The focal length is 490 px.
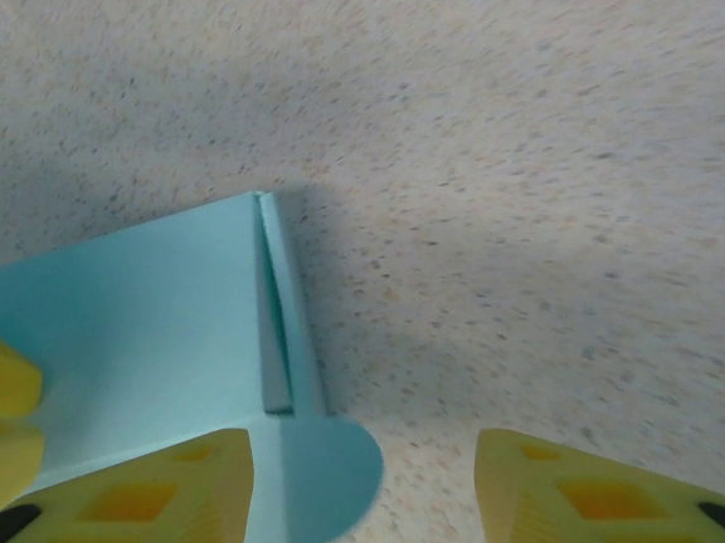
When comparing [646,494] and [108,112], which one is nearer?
[646,494]

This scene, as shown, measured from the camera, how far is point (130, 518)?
0.244 ft

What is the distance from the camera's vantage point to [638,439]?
0.19 meters

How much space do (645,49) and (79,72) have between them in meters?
0.34

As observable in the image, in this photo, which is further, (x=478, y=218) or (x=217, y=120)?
(x=217, y=120)

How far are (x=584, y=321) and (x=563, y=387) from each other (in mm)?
30

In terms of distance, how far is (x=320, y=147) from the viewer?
26.2 cm

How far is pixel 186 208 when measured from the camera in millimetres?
260

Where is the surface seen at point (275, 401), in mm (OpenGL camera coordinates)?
(-27, -41, -154)

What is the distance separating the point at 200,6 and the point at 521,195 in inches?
9.60

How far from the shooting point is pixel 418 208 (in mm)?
239

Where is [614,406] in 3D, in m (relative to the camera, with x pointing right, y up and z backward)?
(0.099, -0.053, -0.193)

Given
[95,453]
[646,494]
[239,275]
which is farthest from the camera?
[239,275]

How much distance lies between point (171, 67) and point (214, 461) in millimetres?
291

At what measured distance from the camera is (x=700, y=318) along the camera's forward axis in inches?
7.91

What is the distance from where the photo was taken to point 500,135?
0.813 feet

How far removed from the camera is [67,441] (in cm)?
15.3

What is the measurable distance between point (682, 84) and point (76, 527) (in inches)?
11.58

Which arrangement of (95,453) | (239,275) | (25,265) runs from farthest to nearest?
(25,265)
(239,275)
(95,453)

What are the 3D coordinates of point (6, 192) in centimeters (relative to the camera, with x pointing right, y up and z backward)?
(-20.9, 4.6, -28.4)

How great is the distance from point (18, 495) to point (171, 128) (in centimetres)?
21.2

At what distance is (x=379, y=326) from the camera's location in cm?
22.0

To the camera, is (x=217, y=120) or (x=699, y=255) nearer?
(x=699, y=255)
